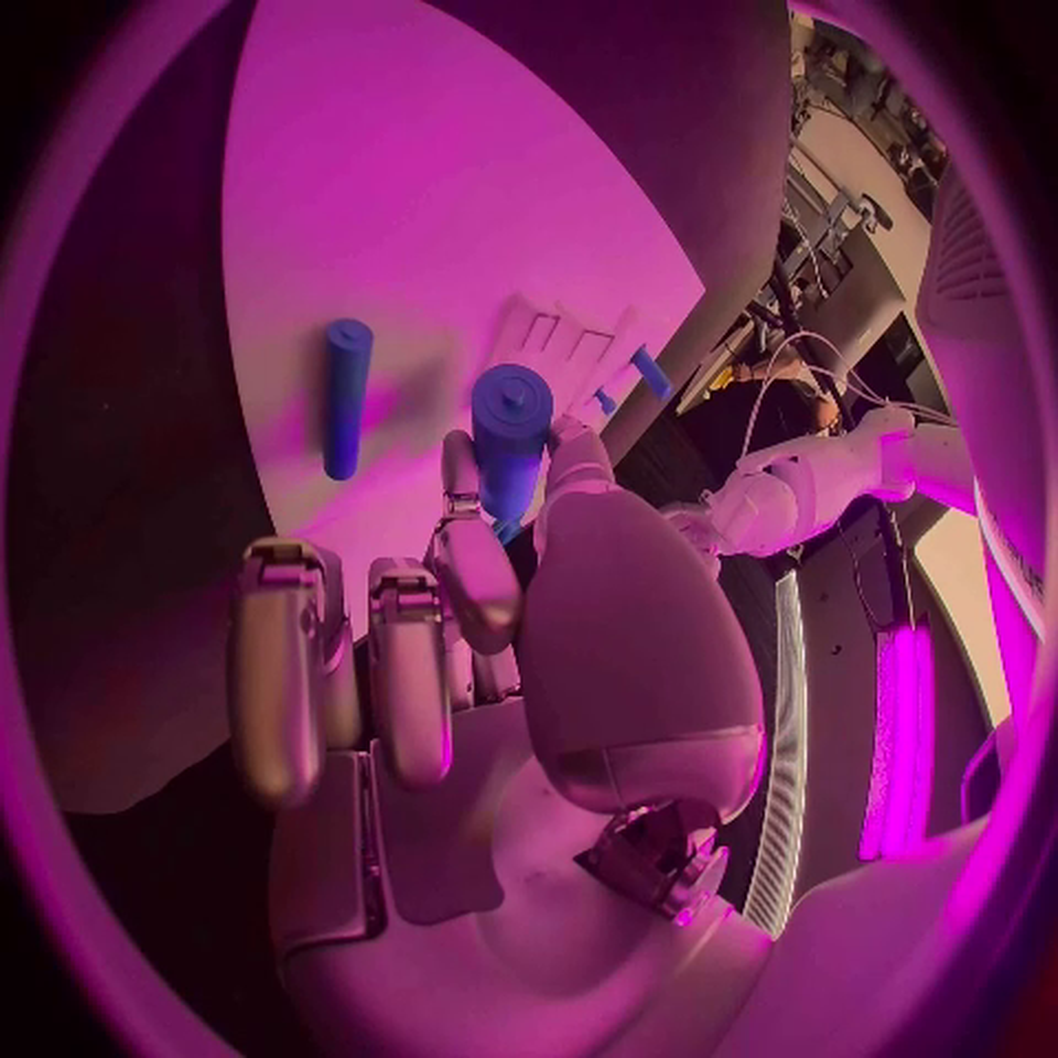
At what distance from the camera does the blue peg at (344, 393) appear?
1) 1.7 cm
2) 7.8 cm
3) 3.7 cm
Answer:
2
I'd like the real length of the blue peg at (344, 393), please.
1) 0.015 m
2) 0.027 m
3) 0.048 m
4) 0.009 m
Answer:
3
